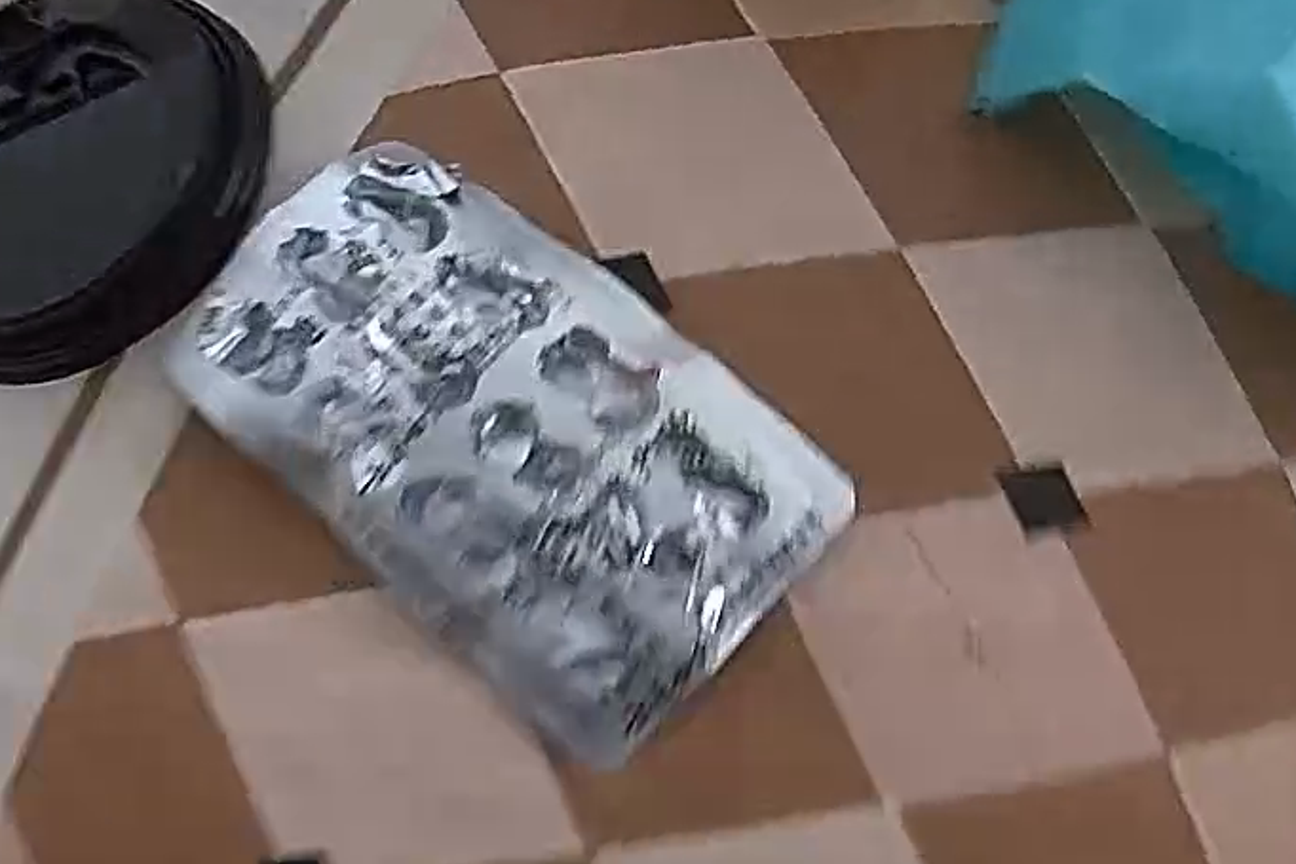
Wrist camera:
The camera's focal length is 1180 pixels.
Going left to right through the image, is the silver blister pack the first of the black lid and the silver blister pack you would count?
no
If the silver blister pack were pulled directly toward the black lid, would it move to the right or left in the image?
left
